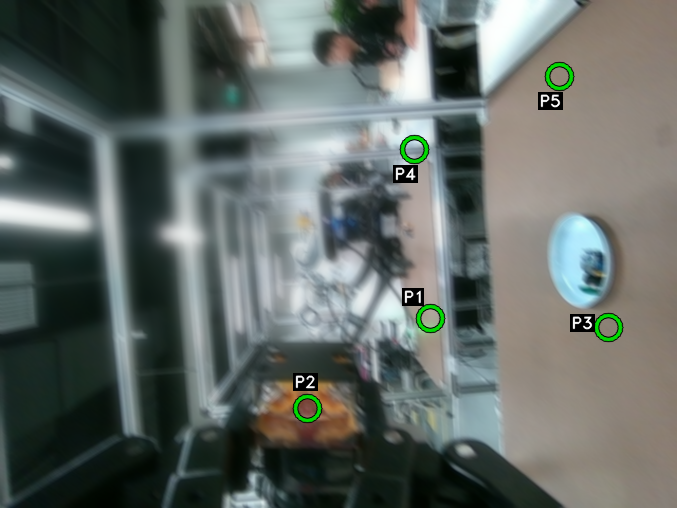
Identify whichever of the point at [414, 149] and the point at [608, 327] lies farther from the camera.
The more distant is the point at [414, 149].

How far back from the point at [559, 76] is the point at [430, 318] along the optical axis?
Depth difference is 128.3 cm.

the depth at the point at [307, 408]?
Depth: 13.8 cm.

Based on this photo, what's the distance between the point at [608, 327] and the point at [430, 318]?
About 139.4 cm apart.

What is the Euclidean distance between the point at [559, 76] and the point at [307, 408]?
Straight line: 95.0 cm.

